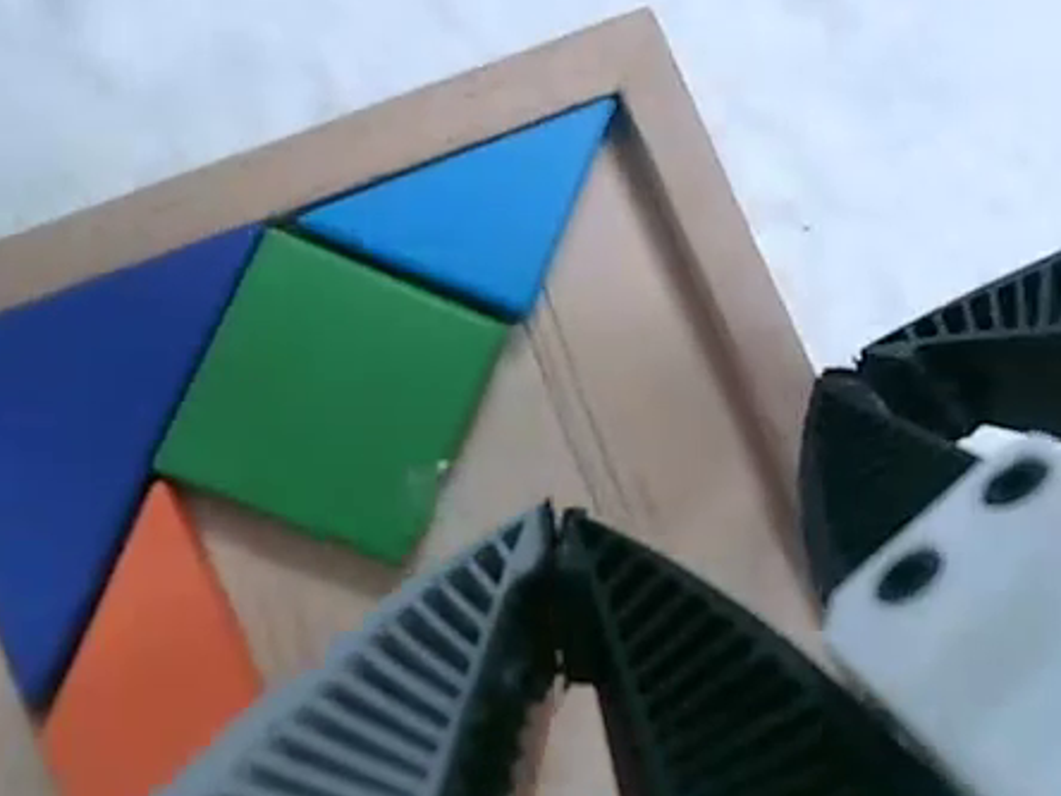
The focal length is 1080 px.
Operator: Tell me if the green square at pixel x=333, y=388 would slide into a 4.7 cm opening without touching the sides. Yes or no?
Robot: Yes.
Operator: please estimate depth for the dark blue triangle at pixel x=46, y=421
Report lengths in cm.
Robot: 15
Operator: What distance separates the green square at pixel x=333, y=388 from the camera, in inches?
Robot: 6
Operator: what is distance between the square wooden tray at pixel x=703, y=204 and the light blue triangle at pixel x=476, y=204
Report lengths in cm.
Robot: 4
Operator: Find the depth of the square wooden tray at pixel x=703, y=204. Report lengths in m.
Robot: 0.17
